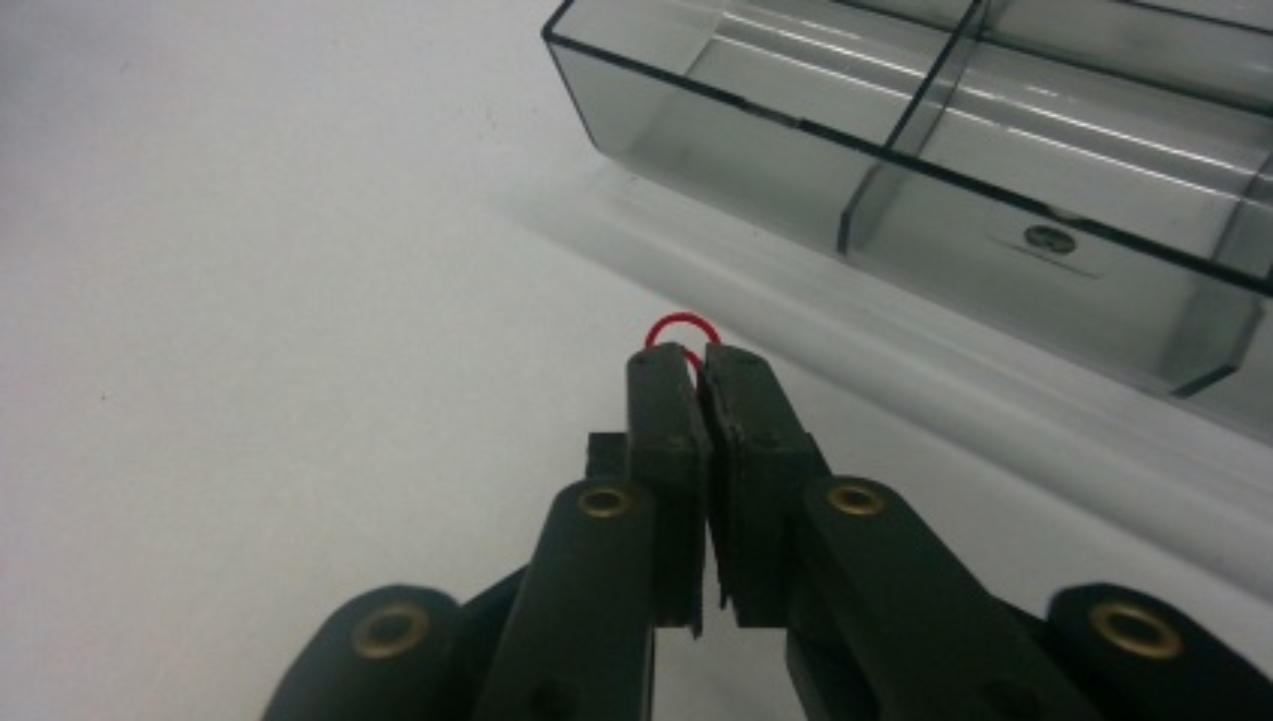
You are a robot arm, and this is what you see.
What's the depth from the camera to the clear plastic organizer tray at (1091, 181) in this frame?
about 130 mm

